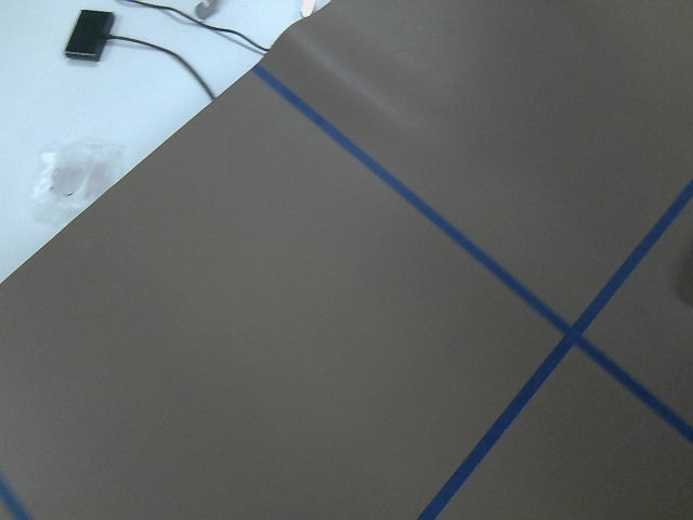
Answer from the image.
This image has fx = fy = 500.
Q1. What's the camera depth reading for the point at (167, 132) in cm?
A1. ~63.1 centimeters.

Q2. the depth at the point at (444, 218) in cm?
A2. ~46.8 centimeters.

Q3. Which is closer to where the photo was taken from, the point at (659, 200) or the point at (554, 464)?
A3. The point at (554, 464).

Q4. How far away does the point at (629, 143) sit from the point where this was shot in cm?
A4. ~48.5 centimeters.

Q5. What's the range from the camera to the point at (382, 272) in cm?
A5. ~45.4 centimeters.

Q6. If I'm looking through this camera, how far away is the point at (151, 107) in cm?
A6. ~64.4 centimeters.

